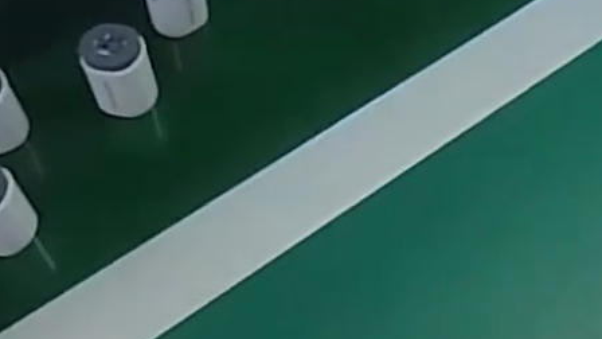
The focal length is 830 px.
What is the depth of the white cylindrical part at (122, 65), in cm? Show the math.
Endpoints: (117, 23), (117, 118)
Physical size ~ 4.6 cm
Apparent size = 118 - 23 = 95 px
Depth = focal length * physical size / apparent size = 830 * 4.6 / 95 = 40.2 cm
